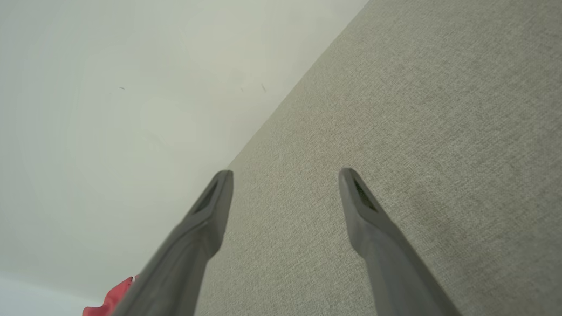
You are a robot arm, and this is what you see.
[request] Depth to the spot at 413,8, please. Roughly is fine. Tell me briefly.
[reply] Somewhere near 255 mm.
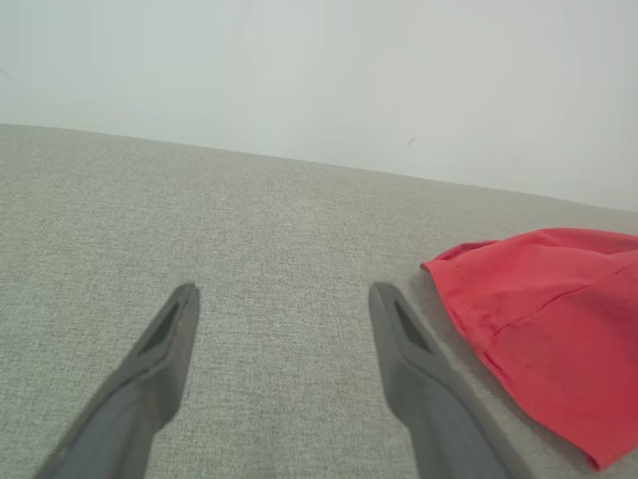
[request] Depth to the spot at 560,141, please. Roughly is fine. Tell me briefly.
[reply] Somewhere near 711 mm.
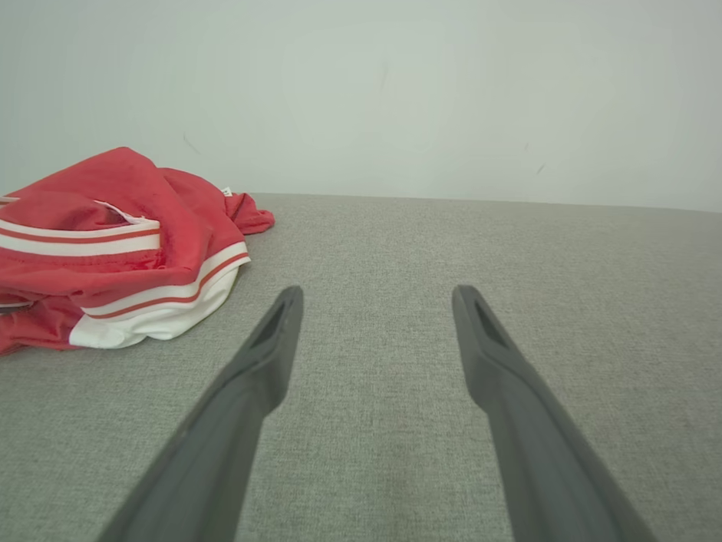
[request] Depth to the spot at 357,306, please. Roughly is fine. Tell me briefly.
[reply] Somewhere near 268 mm.
